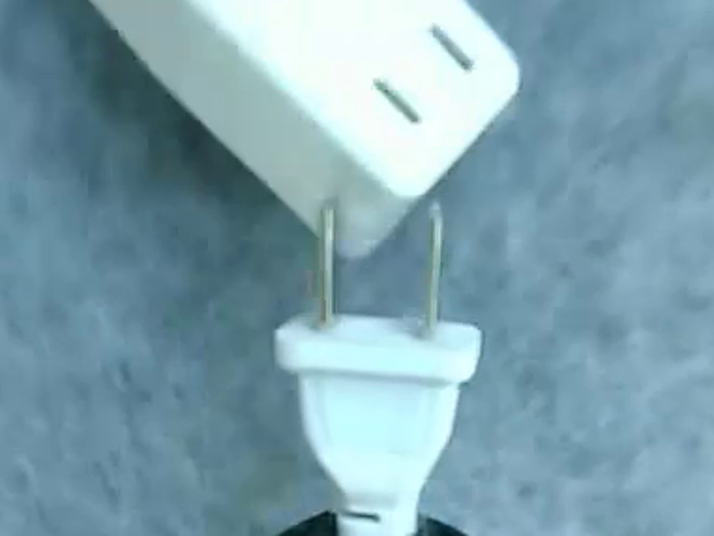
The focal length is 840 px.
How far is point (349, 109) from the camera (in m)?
0.100
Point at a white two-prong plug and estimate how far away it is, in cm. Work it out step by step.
Location: (377, 379)
Endpoints: (299, 380), (453, 428)
Span in the image = sqrt((453 - 299)**2 + (428 - 380)**2) = 161 px
Physical span ~ 2.1 cm
Depth = focal length * physical span / span in the image = 840 * 2.1 / 161 = 11.0 cm
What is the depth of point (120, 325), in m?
0.129
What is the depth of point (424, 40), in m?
0.102
